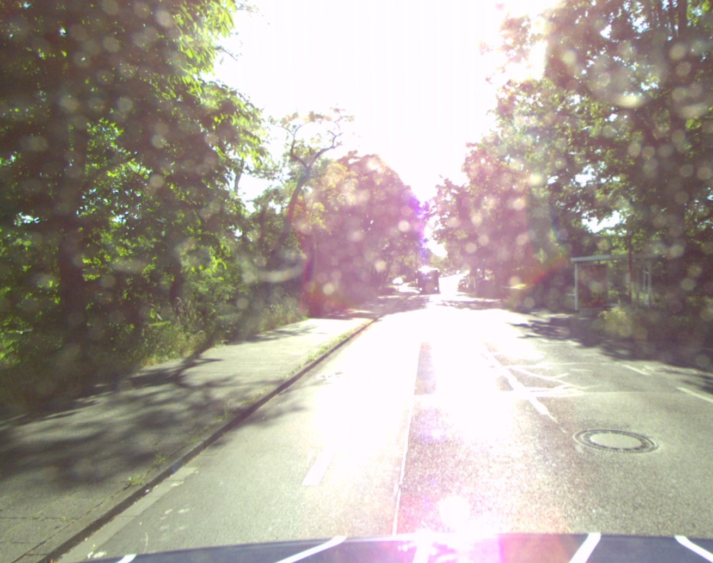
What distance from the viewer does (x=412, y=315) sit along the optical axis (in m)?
23.9

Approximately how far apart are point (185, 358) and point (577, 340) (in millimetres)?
9768

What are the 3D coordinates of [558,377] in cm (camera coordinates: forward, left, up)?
(804, -349, -164)

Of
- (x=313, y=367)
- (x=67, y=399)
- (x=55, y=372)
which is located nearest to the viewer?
(x=67, y=399)

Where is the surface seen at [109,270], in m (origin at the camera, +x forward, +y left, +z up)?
(12.66, 5.64, 0.24)

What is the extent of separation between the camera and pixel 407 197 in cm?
4361

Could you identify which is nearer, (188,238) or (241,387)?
(241,387)

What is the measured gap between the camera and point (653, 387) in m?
7.17

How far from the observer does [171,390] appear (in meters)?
8.08

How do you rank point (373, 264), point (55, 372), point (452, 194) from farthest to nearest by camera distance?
point (373, 264) → point (452, 194) → point (55, 372)

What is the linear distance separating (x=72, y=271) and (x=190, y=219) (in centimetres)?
226

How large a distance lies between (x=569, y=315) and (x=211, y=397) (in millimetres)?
17410

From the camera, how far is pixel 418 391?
760 cm

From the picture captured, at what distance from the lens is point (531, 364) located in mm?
9370

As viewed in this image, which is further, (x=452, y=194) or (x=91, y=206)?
(x=452, y=194)

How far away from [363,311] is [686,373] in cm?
1925

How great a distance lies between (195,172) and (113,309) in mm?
4092

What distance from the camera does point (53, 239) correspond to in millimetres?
8784

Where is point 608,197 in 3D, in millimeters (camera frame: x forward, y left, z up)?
(27484, -14992, 4978)

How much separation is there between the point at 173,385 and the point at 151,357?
161cm

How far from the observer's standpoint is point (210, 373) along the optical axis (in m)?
9.37

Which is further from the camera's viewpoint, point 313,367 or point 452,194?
point 452,194

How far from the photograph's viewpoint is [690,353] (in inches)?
387
